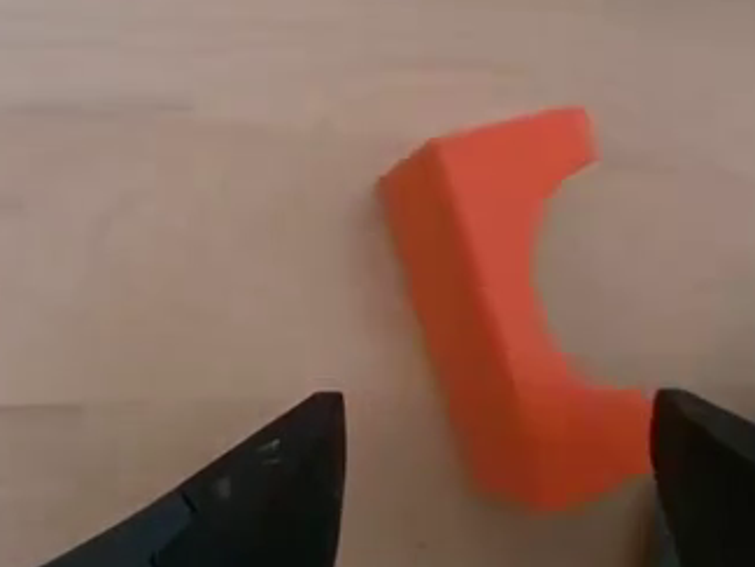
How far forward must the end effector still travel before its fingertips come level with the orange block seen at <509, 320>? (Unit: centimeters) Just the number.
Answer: 1.7
